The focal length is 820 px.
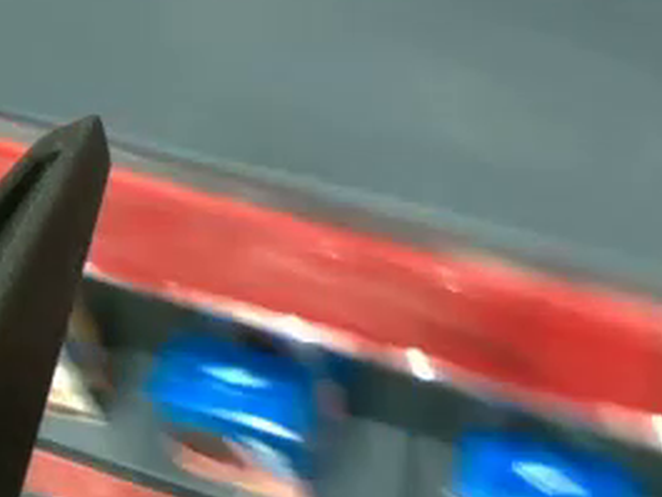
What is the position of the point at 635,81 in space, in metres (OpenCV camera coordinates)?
(0.110, -0.060, 0.285)

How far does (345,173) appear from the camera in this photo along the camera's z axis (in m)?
0.274

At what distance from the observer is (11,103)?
28.8cm

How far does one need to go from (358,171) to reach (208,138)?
53 millimetres

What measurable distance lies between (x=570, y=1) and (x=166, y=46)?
15.5 cm

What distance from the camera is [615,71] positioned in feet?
0.942

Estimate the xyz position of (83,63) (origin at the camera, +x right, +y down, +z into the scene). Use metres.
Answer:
(-0.090, -0.068, 0.297)

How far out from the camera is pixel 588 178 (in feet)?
0.877

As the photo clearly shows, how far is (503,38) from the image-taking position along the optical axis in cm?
29.7

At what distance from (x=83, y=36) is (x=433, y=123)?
5.29 inches

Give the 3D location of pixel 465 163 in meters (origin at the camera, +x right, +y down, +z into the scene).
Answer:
(0.046, -0.029, 0.273)

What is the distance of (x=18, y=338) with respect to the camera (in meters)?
0.093

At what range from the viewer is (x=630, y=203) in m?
0.262

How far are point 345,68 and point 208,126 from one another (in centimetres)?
5.4

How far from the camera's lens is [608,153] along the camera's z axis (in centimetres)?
27.1

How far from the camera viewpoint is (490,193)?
0.267 m
